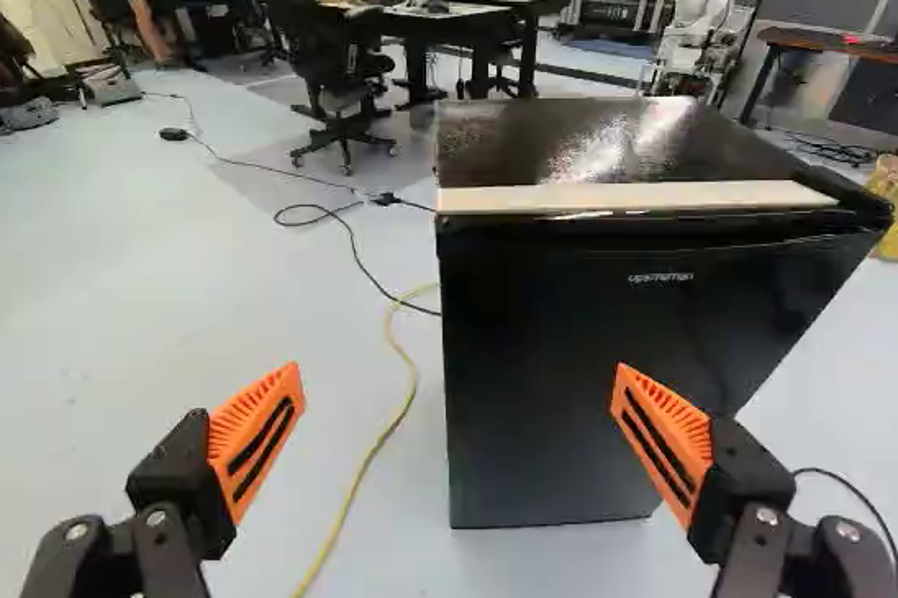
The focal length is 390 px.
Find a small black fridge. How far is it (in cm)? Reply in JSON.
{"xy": [641, 233], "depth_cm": 39.0}
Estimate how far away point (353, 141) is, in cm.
272.2
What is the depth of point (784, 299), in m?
0.444
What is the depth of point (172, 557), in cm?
9.4
